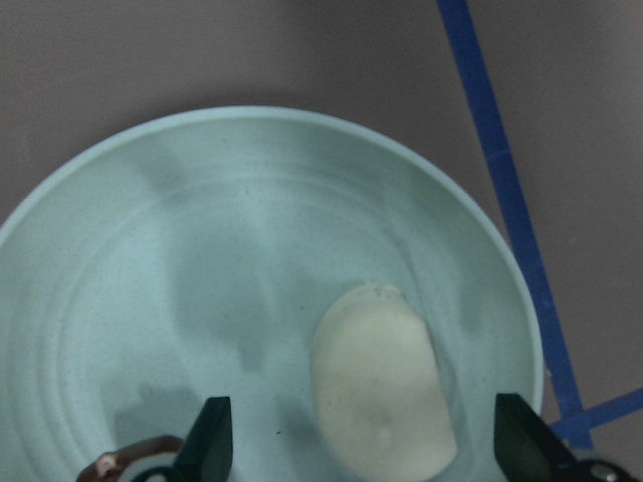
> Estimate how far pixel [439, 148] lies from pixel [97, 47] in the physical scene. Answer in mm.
Around 125 millimeters.
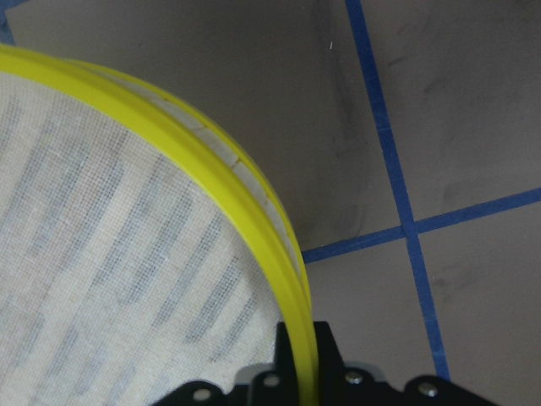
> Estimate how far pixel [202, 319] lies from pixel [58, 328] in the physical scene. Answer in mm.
Around 60 millimeters.
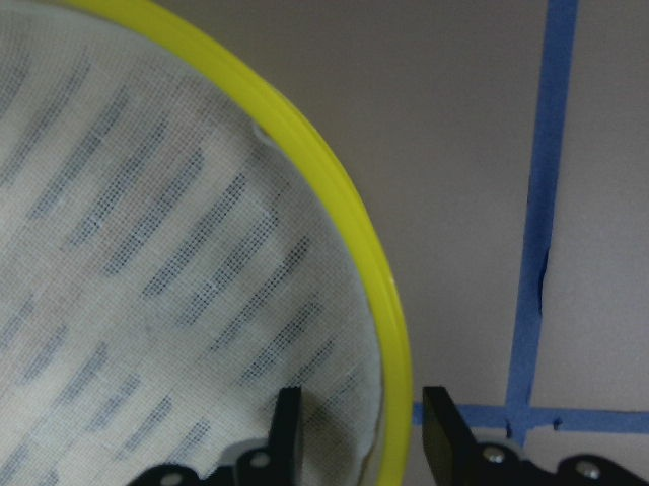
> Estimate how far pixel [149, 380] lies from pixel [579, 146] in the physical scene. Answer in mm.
Around 169 millimeters.
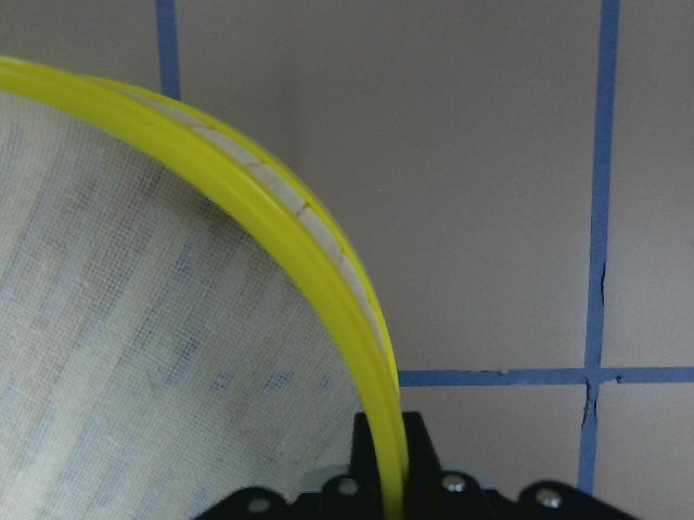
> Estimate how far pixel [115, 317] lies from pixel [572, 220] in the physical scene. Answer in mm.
Around 239 millimeters.
